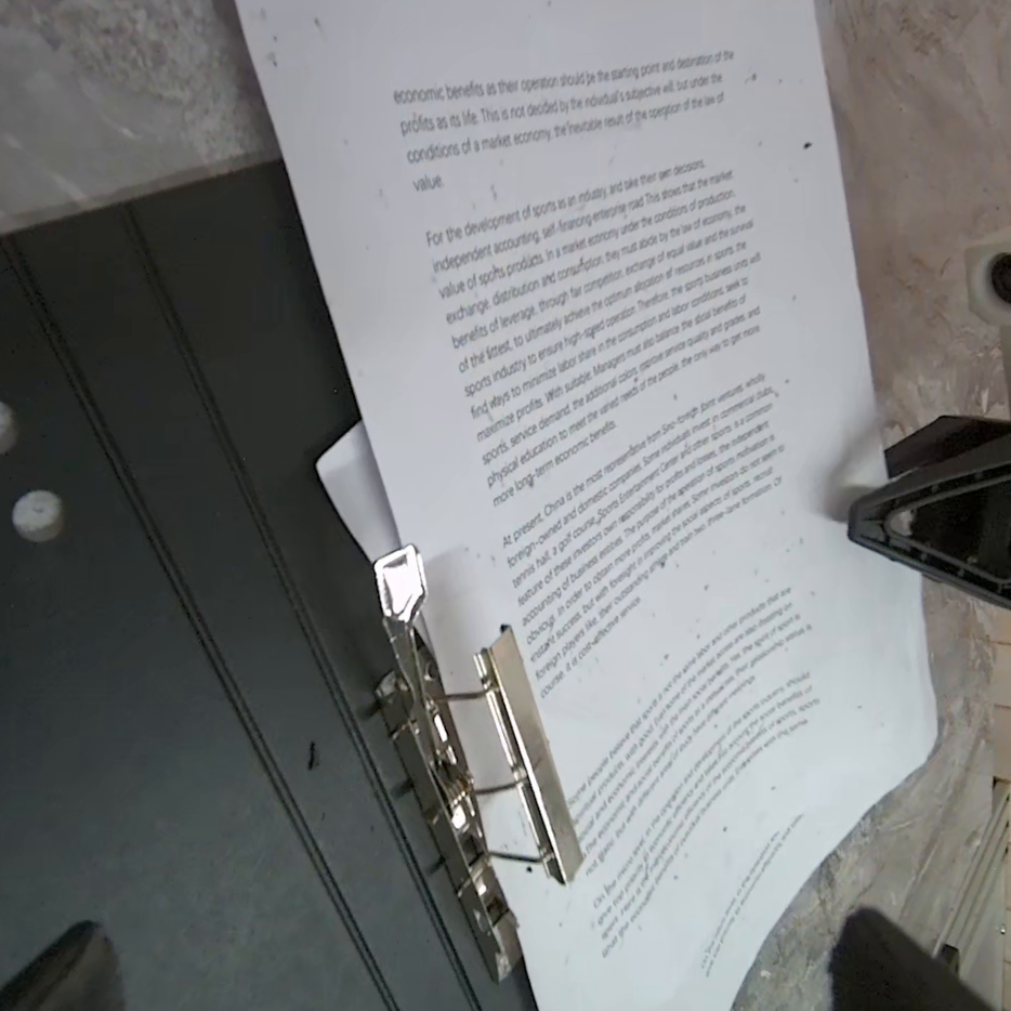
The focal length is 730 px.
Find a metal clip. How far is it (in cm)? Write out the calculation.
Location: (411, 690)
Edges: (410, 778), (543, 730)
Span in the image = √((543 - 410)² + (778 - 730)²) = 141 px
Physical span ≈ 3.6 cm
Depth = focal length · physical span / span in the image = 730 · 3.6 / 141 = 18.6 cm
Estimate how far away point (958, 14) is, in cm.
43.7
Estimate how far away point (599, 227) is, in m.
0.215
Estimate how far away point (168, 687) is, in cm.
13.8
